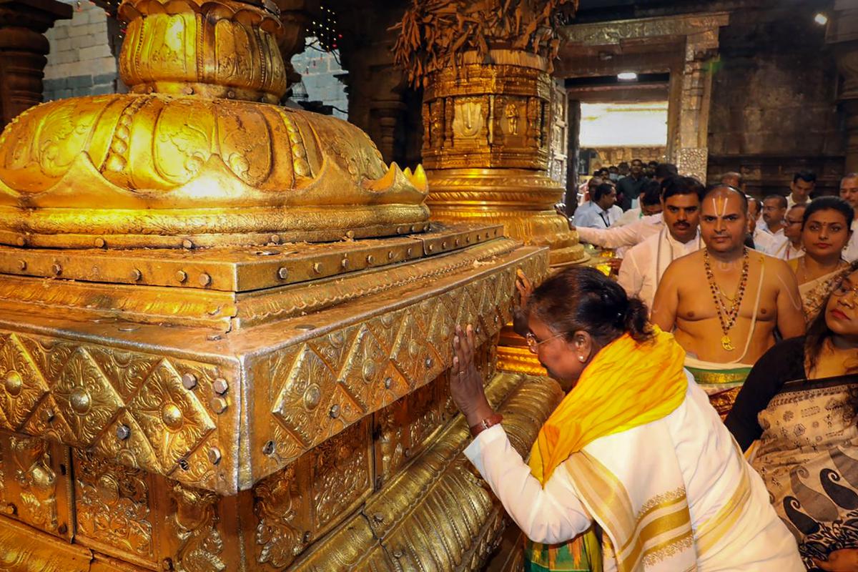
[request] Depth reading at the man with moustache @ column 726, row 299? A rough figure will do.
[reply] It's about 2.8 m away.
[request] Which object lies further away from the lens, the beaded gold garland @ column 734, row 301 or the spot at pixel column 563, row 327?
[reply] Farther: the beaded gold garland @ column 734, row 301
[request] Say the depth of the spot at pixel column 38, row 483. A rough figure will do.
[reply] The spot at pixel column 38, row 483 sits about 1.7 m away.
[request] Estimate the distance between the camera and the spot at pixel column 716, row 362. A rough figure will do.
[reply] I'd estimate 2.8 m.
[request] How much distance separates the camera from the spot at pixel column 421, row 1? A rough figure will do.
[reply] I'd estimate 3.8 m.
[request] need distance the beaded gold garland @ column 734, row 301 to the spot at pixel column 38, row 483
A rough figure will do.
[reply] They're about 2.5 m apart.
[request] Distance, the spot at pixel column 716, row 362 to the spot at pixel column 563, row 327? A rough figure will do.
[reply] Estimated: 1.3 m.
